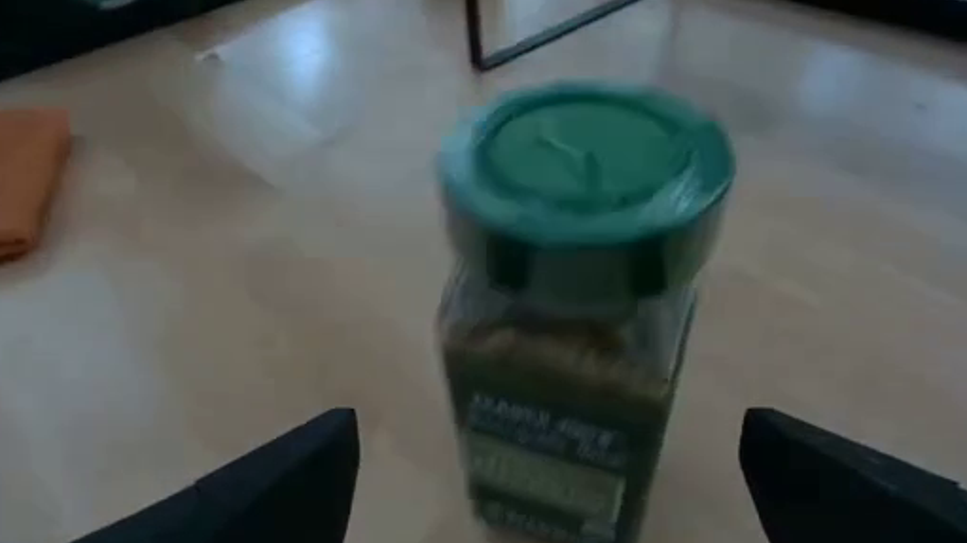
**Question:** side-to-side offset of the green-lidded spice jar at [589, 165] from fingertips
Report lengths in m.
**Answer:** right by 0.005

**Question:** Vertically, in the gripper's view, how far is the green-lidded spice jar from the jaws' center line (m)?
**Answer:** up by 0.045

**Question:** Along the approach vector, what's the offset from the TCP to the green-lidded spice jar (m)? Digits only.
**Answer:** 0.006

